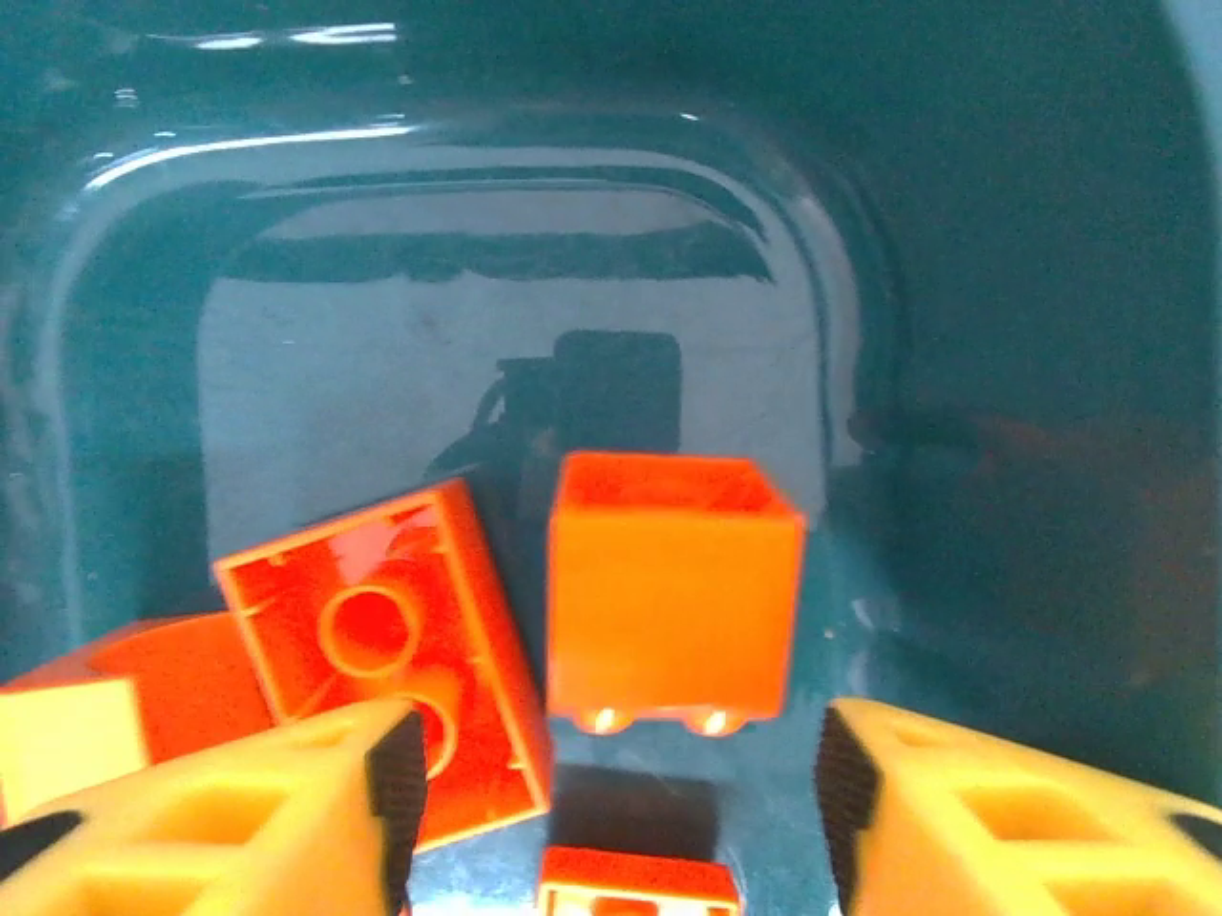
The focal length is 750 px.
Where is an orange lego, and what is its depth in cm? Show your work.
Location: (640, 882)
Endpoints: (541, 881), (734, 881)
Apparent size = 734 - 541 = 193 px
True size: about 3.2 cm
Depth = focal length * true size / apparent size = 750 * 3.2 / 193 = 12.4 cm
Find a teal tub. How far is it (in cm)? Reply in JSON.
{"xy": [1012, 382], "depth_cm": 9.0}
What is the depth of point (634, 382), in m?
0.12
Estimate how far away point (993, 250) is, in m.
0.09
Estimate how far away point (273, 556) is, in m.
0.10
